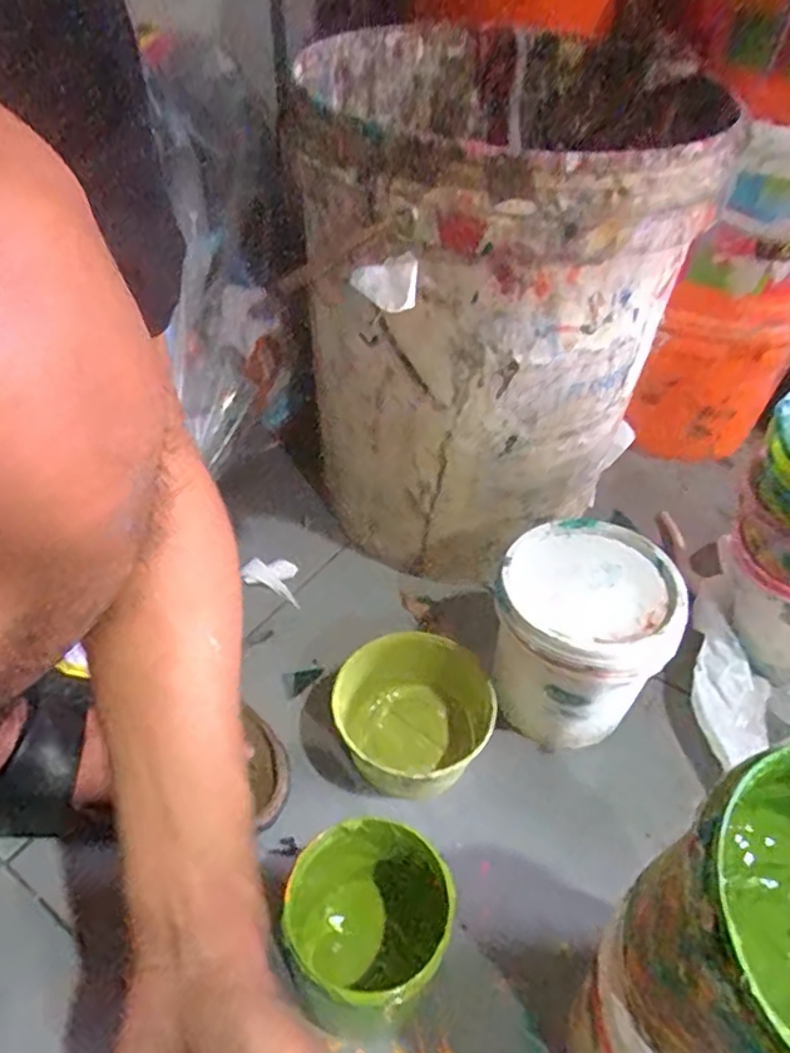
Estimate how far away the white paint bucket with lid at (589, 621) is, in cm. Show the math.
Endpoints: (581, 518), (581, 749)
Actual size ≈ 17.1 cm
Apparent size = 749 - 518 = 231 px
Focal length ≈ 720 px
Distance from the camera = focal length · actual size / apparent size = 720 · 17.1 / 231 = 53.3 cm
